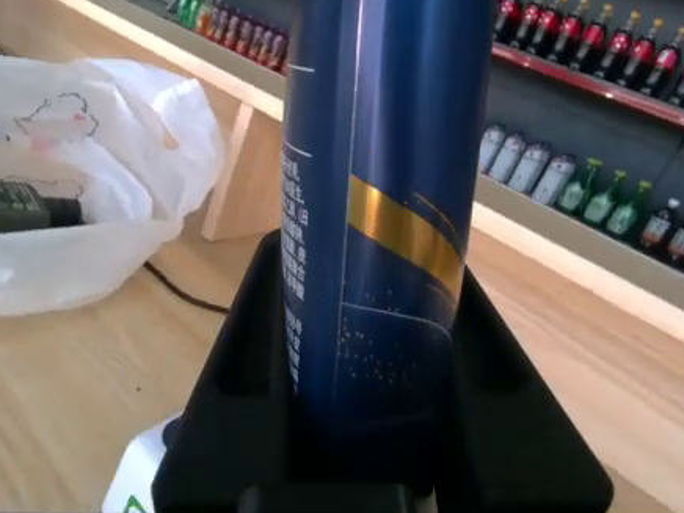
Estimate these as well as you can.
Q1. Tell me how far into the scene the spot at 603,105 sits, measured from the camera. Use meters. Answer in a sentence.
A1. Measured from the camera, the spot at 603,105 is 1.85 meters away.

Q2. Figure out the depth difference between the spot at 546,107 and the closer spot at 11,229
Use meters. Answer in a sentence.
A2. The extra depth of the spot at 546,107 over the spot at 11,229 is 1.55 meters.

Q3. what depth is the spot at 204,2 at
Use meters. Tell me briefly.
A3. The depth of the spot at 204,2 is 2.87 meters.

Q4. The spot at 672,109 is further than the spot at 25,476 by how much, in meters? Answer in a sentence.
A4. Relative to the camera, the spot at 672,109 is deeper than the spot at 25,476 by 1.44 meters.

Q5. How far does the spot at 61,217 lie from the point of view of this shot, in meters? Answer in a sentence.
A5. Relative to the camera, the spot at 61,217 sits at a depth of 0.44 meters.

Q6. I want to know how far the spot at 546,107 is from the spot at 25,476. Use meters. Answer in a sentence.
A6. The distance of the spot at 546,107 from the spot at 25,476 is about 2.04 meters.

Q7. How far is the spot at 603,105 from the spot at 204,2, in meters? Answer in a sentence.
A7. The real-world distance between the spot at 603,105 and the spot at 204,2 is approximately 2.19 meters.

